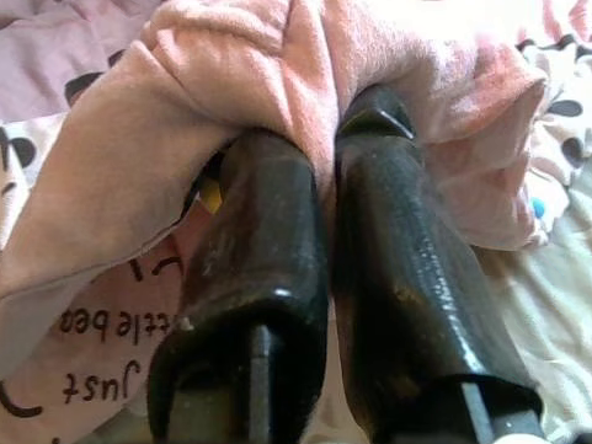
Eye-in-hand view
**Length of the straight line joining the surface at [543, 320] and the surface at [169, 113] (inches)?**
12.2

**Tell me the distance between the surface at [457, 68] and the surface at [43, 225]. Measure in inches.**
3.8

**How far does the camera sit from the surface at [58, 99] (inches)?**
15.2

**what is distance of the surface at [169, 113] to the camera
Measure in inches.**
3.5

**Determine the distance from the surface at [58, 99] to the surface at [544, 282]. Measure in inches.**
15.2

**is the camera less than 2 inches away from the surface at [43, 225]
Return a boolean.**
false

